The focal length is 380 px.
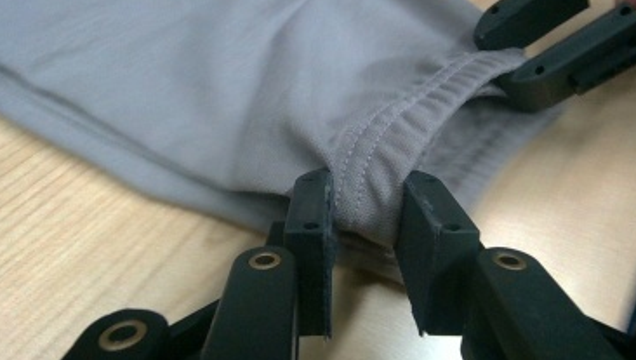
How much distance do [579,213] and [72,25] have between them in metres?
0.223

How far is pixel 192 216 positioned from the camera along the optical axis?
124 mm

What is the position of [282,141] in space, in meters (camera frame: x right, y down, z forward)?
(-0.011, -0.012, 0.116)

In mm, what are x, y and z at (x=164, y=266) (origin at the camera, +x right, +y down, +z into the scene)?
(-50, 29, 124)

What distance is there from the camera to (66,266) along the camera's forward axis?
0.123 metres

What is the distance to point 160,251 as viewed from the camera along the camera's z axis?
0.127 m

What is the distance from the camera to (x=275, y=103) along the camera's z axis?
128mm

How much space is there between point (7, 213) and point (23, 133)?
0.033 m

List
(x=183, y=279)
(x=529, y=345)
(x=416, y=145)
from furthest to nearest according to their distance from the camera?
(x=183, y=279) → (x=416, y=145) → (x=529, y=345)

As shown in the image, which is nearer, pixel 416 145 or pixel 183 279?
pixel 416 145

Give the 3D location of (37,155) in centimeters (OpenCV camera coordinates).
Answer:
(-10.3, -0.9, 14.2)

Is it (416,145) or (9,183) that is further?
(9,183)

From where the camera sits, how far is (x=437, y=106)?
0.117 metres

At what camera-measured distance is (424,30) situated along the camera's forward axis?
0.161 meters

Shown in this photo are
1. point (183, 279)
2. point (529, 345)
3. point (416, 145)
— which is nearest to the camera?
point (529, 345)

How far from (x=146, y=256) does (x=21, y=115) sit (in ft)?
0.251

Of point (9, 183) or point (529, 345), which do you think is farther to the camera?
point (9, 183)

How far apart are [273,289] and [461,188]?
0.082 m

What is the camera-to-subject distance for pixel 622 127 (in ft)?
0.535

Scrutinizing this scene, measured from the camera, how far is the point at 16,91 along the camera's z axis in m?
0.144

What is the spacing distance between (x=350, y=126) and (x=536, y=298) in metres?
0.070

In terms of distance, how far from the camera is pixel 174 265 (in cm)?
12.5

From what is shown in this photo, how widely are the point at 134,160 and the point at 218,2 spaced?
0.297ft
